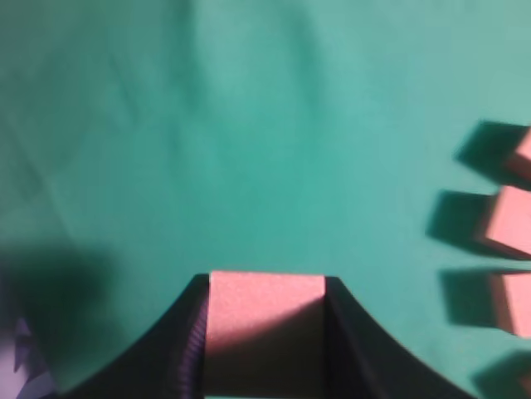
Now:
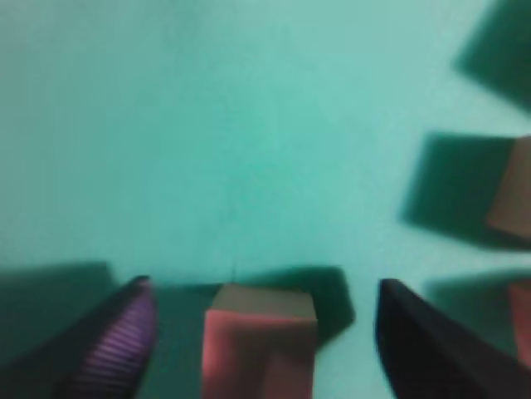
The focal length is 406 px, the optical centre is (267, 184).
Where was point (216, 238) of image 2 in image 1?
[319, 236]
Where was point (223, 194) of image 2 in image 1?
[324, 213]
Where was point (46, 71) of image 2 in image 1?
[242, 149]
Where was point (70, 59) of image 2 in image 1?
[254, 143]
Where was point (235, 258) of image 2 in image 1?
[328, 248]
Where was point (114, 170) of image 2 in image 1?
[269, 198]
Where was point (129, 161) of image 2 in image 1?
[278, 194]
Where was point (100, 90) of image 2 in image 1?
[267, 158]
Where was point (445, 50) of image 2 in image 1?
[445, 148]
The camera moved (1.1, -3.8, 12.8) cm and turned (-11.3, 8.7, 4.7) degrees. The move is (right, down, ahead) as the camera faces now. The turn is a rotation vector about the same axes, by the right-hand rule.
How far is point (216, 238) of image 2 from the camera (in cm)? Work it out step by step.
In image 1: (319, 236)
Lens distortion: small
Corrected for the turn = (319, 236) rotated by (11.3, -8.7, -4.7) degrees = (258, 154)
Shift in y = 154 - 238 = -84 px
Pixels from centre = 154 - 184 = -30 px
Depth = (focal length × move down - pixels from centre × move ahead) / shift = (406 × (-3.8) - (-30) × 12.8) / (-84) = (-1542.8 - (-384)) / (-84) = -1158.8 / (-84) = 13.8 cm
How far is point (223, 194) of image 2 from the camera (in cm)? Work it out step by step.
In image 1: (324, 213)
Lens distortion: small
Corrected for the turn = (324, 213) rotated by (11.3, -8.7, -4.7) degrees = (261, 130)
Shift in y = 130 - 194 = -64 px
Pixels from centre = 130 - 184 = -54 px
Depth = (focal length × move down - pixels from centre × move ahead) / shift = (406 × (-3.8) - (-54) × 12.8) / (-64) = (-1542.8 - (-691.2)) / (-64) = -851.6 / (-64) = 13.3 cm
